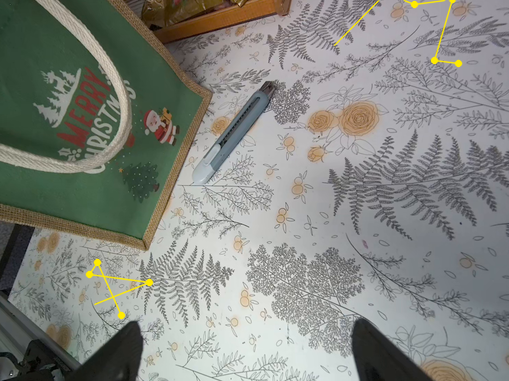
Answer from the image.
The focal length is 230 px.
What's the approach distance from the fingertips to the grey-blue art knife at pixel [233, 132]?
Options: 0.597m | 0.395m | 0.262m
0.262m
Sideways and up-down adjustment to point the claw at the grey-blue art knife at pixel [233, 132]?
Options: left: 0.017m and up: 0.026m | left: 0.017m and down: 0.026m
left: 0.017m and up: 0.026m
